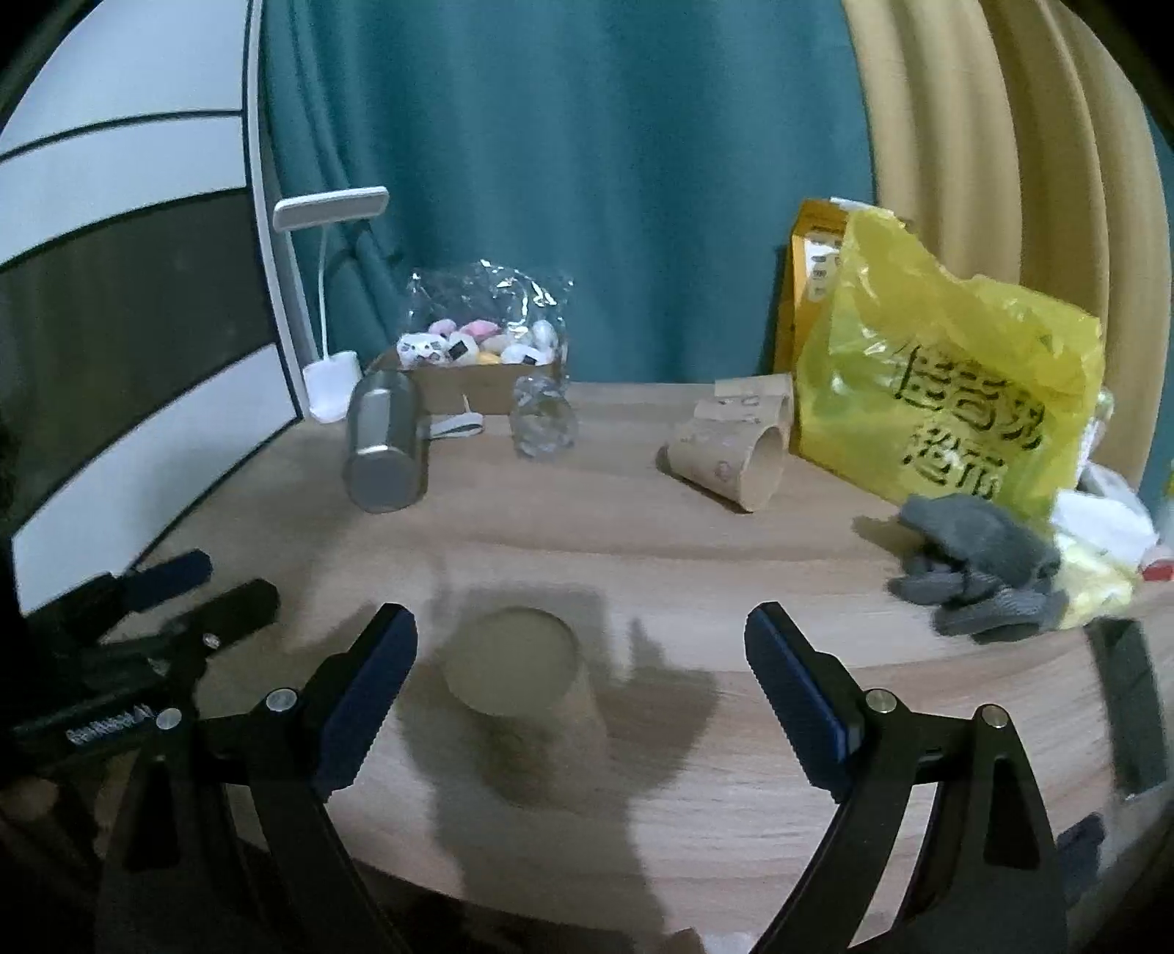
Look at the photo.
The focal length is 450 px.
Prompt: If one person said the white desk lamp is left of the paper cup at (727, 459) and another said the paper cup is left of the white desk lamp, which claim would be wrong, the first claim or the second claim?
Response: the second claim

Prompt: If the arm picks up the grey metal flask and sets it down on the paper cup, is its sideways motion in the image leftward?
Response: no

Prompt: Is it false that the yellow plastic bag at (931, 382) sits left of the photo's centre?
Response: yes

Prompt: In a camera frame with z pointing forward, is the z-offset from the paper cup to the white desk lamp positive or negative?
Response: positive

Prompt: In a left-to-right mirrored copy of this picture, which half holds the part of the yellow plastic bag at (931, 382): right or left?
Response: left

